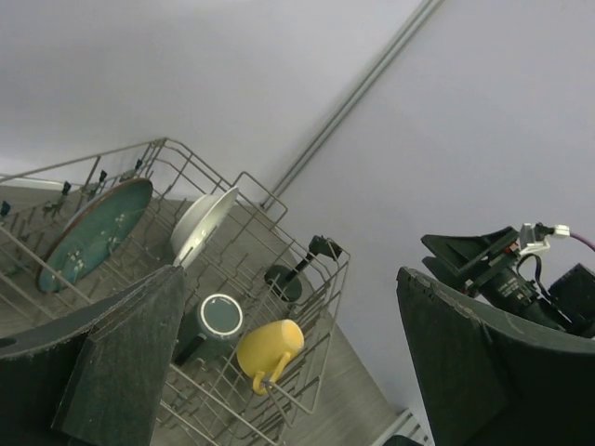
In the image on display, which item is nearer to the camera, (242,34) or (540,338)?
(540,338)

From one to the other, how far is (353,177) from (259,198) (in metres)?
0.324

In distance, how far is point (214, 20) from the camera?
66.2 cm

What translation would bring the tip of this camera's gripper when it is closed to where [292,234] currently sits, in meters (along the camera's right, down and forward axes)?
(-0.015, 0.012, 1.003)

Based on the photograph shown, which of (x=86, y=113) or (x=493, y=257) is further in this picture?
(x=86, y=113)

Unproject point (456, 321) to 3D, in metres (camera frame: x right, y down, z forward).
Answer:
(0.041, 0.025, 0.094)

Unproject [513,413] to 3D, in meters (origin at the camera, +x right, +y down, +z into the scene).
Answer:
(0.042, 0.037, 0.071)

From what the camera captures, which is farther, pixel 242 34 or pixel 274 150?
pixel 274 150

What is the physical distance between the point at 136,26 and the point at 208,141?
31.6 centimetres

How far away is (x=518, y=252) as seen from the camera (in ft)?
1.671

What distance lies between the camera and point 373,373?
96.8cm

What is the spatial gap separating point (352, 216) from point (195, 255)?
18.21 inches

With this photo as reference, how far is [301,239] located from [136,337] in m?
1.028

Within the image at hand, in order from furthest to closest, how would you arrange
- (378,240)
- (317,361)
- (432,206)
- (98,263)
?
(378,240), (432,206), (317,361), (98,263)

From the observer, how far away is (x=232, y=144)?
93.7 cm

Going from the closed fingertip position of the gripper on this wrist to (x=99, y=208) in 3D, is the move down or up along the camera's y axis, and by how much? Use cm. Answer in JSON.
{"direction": "up", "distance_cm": 4.0}

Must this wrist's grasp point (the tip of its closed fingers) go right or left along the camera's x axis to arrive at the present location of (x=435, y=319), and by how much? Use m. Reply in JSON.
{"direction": "right", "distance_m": 0.044}

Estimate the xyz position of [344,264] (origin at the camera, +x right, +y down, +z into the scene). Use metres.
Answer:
(0.132, 0.112, 1.044)

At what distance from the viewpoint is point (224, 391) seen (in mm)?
626

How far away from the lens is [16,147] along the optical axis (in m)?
0.643

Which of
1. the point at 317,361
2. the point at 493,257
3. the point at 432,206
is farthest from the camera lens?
the point at 432,206

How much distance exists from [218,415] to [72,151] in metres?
0.564

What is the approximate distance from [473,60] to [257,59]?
508 millimetres

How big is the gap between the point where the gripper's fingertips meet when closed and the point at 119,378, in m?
0.074

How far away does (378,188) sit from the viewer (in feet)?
3.227

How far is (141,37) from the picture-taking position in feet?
2.026

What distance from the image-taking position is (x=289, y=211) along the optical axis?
3.827 feet
